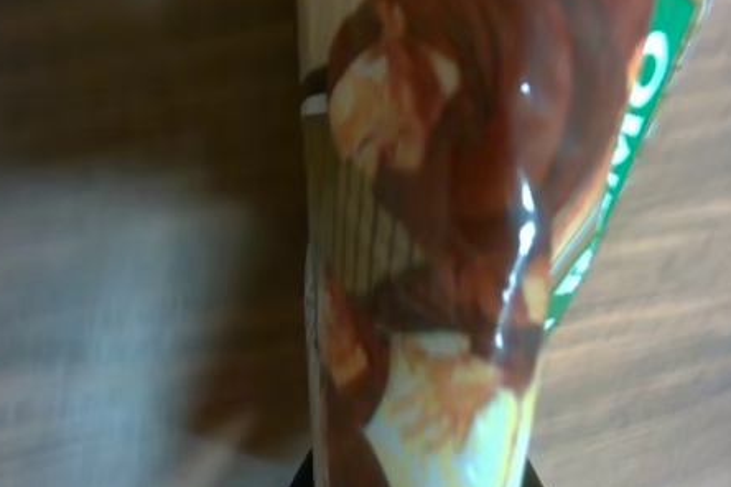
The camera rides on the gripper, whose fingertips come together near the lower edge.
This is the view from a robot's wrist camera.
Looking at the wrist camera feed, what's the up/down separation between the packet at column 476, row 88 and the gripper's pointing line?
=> Measured in the wrist cam image, the packet at column 476, row 88's vertical distance from the end effector's aim line is 6.6 centimetres up.
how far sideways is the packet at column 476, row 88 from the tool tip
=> The side-to-side move that centers the gripper on the packet at column 476, row 88 is 0.8 centimetres to the right.
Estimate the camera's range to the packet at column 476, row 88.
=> The z-distance from the camera to the packet at column 476, row 88 is 4.9 centimetres.
